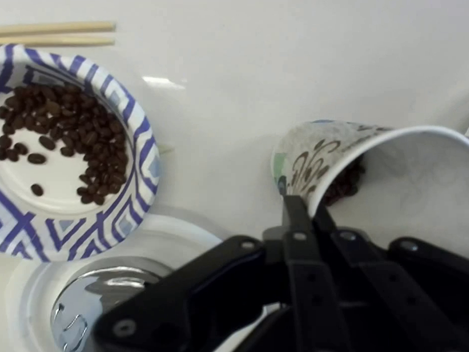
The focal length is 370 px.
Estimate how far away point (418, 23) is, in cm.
26.7
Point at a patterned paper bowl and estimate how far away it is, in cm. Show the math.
Pixel: (8, 223)
Endpoints: (20, 255), (55, 54)
Size in the image = √((55 − 20)² + (255 − 54)²) = 204 px
True size ≈ 14.1 cm
Distance from the camera = focal length × true size ÷ size in the image = 370 × 14.1 ÷ 204 = 25.6 cm
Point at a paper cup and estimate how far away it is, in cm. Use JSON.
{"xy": [426, 198], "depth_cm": 19.9}
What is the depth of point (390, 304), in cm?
8.7
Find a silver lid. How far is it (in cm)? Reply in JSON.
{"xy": [111, 278], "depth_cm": 31.7}
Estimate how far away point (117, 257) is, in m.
0.316
